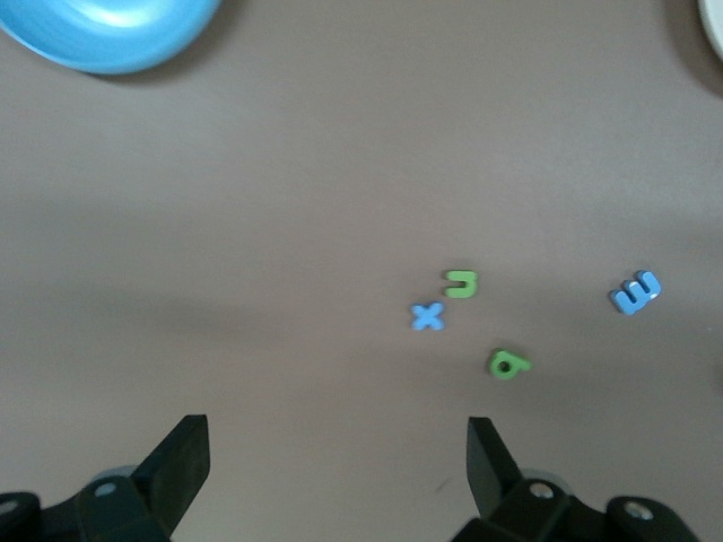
Left of the end effector or right of it, where's the blue plate at (94, 36)? -> left
I'd like the distance from the camera to the blue plate at (94, 36). Measure in cm. Round it. -> 33 cm
in my own camera frame should I move up or down so I'm pointing straight at the blue plate at (94, 36) -> up
